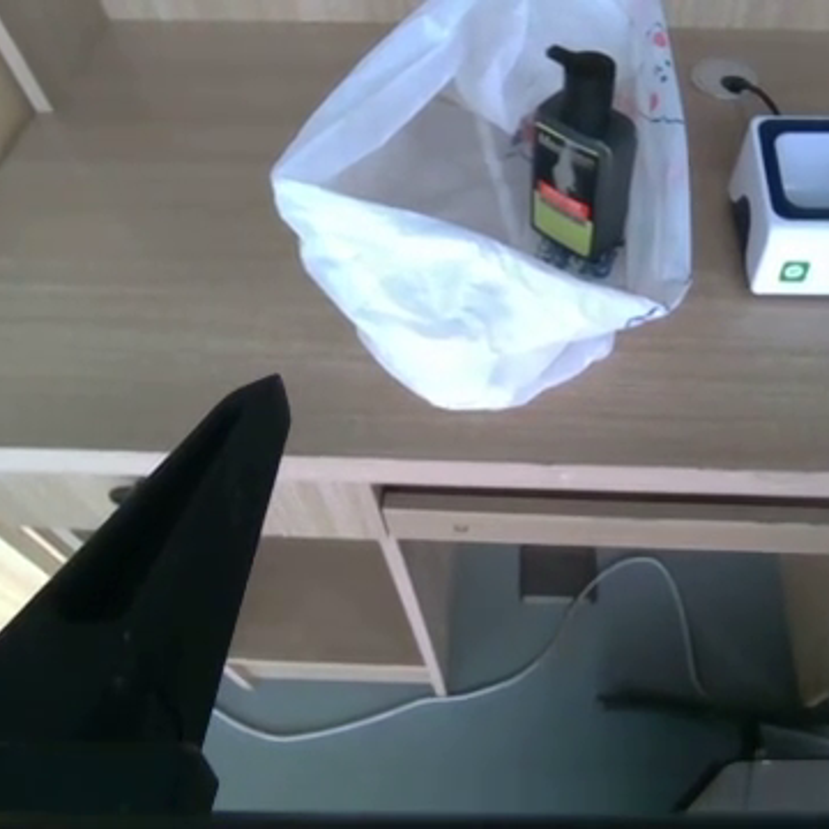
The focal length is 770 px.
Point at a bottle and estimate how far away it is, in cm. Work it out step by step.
Pixel: (583, 130)
Endpoints: (569, 249), (598, 53)
Apparent span = sqrt((598 - 569)^2 + (249 - 53)^2) = 198 px
Physical span: about 12.6 cm
Depth = focal length * physical span / apparent span = 770 * 12.6 / 198 = 49.0 cm
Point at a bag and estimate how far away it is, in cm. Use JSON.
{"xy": [378, 215], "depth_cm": 36.3}
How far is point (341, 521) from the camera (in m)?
0.55
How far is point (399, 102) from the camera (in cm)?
40.2
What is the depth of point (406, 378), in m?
0.41
